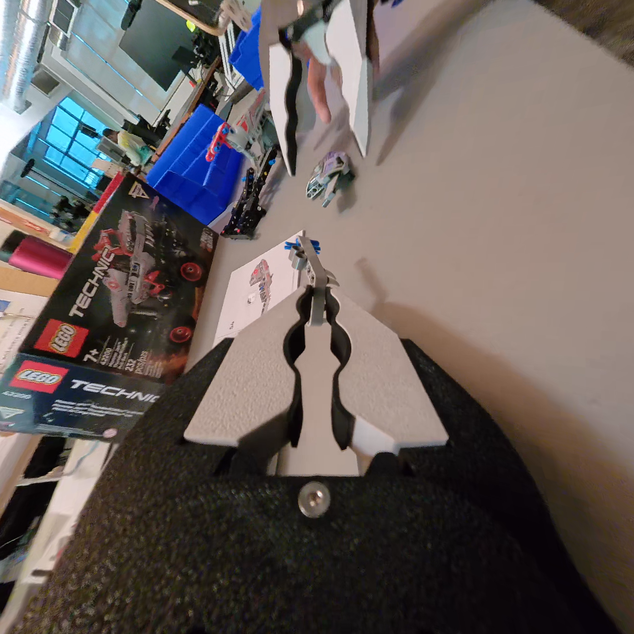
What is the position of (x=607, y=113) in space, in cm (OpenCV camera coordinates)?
(15.3, -10.7, 14.0)

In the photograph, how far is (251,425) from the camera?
0.067 meters

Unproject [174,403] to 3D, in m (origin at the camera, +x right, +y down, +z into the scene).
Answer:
(-0.039, 0.024, 0.073)

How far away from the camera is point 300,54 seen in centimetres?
26.5

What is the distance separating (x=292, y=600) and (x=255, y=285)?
0.922 ft

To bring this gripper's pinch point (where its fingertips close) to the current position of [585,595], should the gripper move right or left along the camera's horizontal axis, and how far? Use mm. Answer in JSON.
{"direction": "right", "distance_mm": 43}

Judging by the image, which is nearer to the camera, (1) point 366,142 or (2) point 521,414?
(2) point 521,414

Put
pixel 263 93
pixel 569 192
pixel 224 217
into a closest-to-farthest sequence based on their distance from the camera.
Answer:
pixel 569 192, pixel 263 93, pixel 224 217

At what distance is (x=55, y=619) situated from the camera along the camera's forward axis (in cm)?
3.9

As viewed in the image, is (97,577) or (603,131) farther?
(603,131)

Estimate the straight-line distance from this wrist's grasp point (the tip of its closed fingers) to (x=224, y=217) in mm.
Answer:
394

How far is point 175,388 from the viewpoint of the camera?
0.077m

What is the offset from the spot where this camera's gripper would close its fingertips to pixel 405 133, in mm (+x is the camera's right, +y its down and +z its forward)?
(80, -153, 89)

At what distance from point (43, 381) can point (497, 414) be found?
35.4cm

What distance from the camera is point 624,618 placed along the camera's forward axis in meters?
0.080

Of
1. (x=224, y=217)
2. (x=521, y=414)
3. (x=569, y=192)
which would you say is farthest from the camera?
(x=224, y=217)

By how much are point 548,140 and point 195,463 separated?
232 millimetres

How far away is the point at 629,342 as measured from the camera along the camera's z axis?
0.103m

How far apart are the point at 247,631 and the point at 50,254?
2.090 feet

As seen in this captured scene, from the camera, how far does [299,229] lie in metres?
0.292

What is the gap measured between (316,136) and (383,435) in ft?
1.326

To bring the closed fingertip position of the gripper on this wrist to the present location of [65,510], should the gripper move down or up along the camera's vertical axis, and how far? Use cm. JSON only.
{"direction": "down", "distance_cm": 28.2}

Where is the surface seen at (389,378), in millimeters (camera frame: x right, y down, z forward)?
(22, 19, 81)

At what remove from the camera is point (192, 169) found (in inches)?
24.01

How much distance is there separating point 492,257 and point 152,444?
0.568ft

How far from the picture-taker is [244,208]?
391mm
